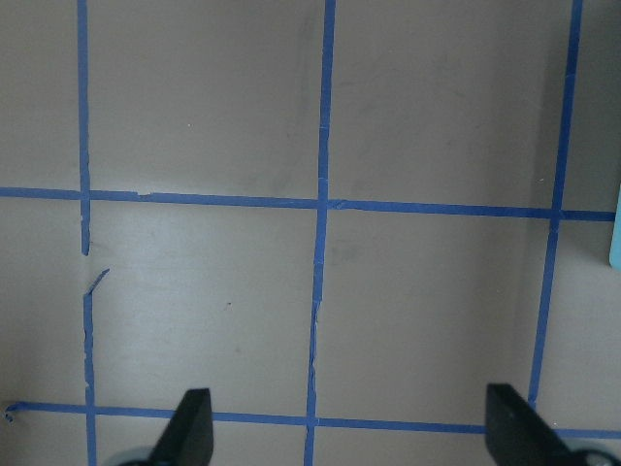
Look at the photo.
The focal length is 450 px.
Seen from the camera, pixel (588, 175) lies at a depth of 45.4cm.
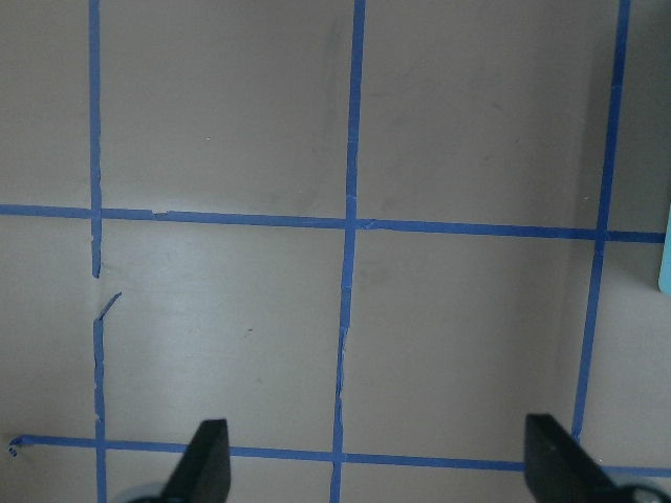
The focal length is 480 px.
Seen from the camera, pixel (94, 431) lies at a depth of 50.5cm.
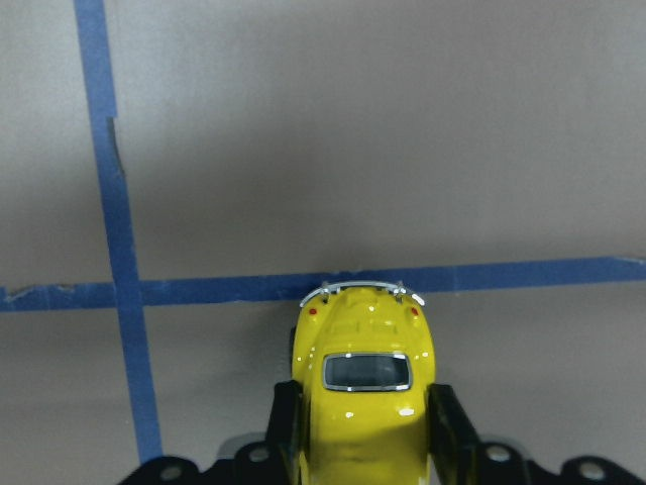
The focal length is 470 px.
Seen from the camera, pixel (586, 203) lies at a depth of 18.0cm.
